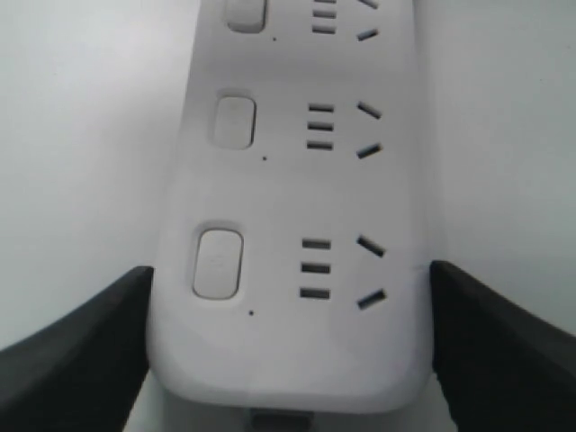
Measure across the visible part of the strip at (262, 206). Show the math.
Real span ≈ 6.5 cm
Endpoints: (166, 206), (420, 206)
Span in pixels = 420 - 166 = 254 px
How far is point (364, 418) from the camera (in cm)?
13.0
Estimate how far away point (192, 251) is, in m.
0.107
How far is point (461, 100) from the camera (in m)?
0.176
